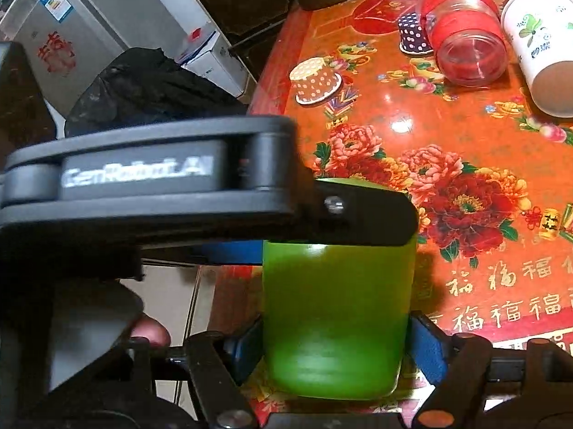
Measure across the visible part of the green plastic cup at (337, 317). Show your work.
Actual span ≈ 5.1 cm
Opposite edges: (263, 318), (407, 317)
Span in pixels = √((407 − 263)² + (318 − 317)²) = 144 px
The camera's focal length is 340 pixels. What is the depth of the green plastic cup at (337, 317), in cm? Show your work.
Depth = focal length × actual span / span in pixels = 340 × 5.1 / 144 = 12.0 cm
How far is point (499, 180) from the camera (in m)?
0.185
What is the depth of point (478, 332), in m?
0.149
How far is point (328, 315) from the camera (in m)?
0.110
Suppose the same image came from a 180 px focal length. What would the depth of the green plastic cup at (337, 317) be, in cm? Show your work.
Depth = focal length × actual span / span in pixels = 180 × 5.1 / 144 = 6.4 cm
